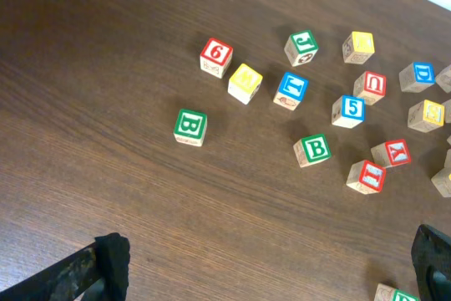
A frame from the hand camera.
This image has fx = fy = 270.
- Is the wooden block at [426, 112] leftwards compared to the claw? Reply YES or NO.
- NO
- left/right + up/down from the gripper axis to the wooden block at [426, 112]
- 21.7 centimetres right, 3.9 centimetres down
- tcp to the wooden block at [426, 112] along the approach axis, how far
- 27.3 centimetres
